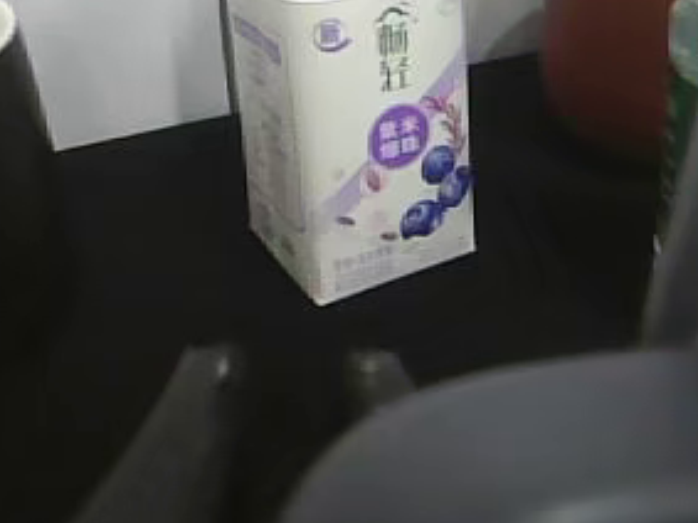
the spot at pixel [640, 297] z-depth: 0.340 metres.
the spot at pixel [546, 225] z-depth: 0.372 metres.
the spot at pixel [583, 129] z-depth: 0.407 metres.
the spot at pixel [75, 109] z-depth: 0.426 metres.
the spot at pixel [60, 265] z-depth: 0.344 metres.
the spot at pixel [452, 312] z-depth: 0.338 metres.
